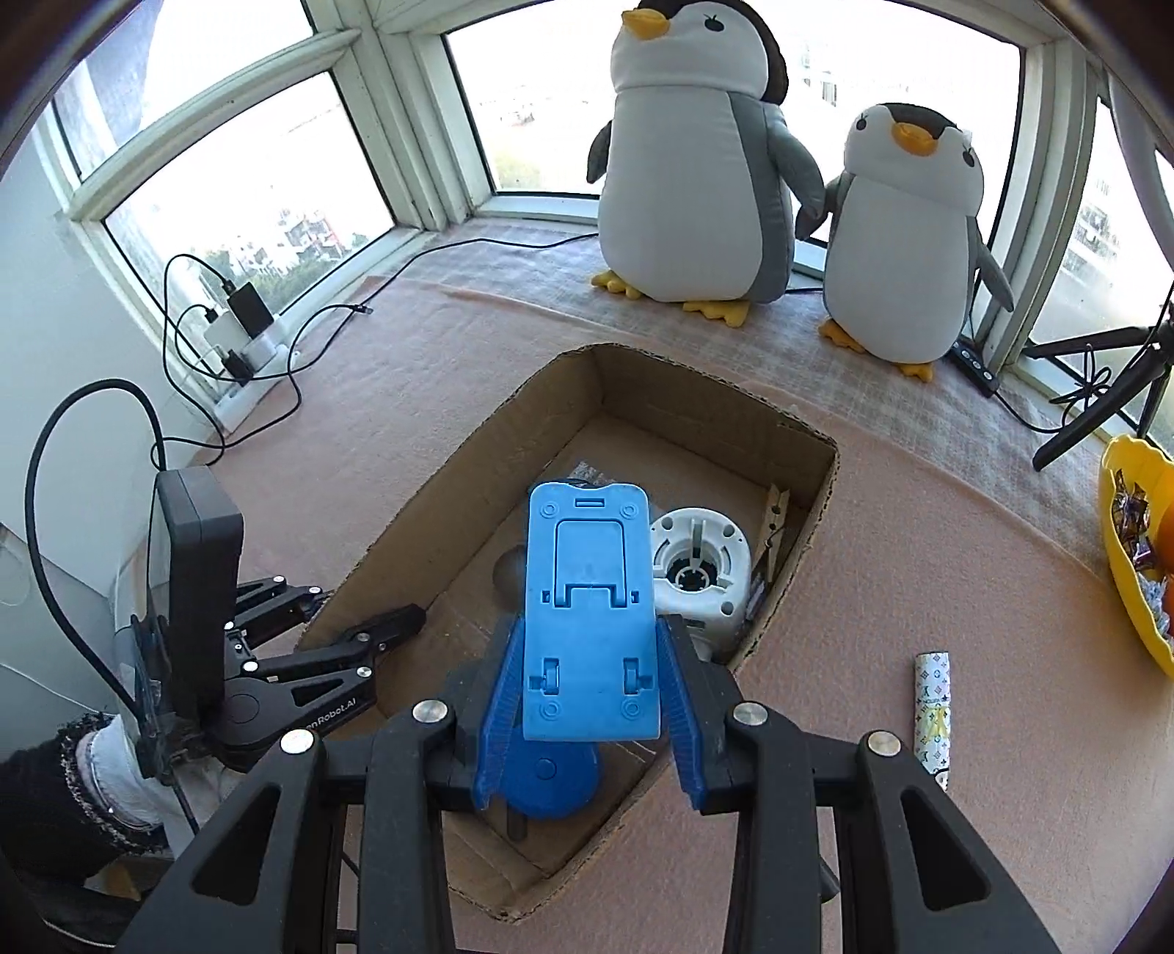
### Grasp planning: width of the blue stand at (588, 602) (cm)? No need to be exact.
3 centimeters

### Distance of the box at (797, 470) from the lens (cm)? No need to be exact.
22 centimeters

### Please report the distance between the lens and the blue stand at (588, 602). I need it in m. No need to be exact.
0.12 meters

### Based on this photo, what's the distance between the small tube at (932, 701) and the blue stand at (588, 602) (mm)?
200 millimeters

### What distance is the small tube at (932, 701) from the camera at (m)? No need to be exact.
0.17 meters

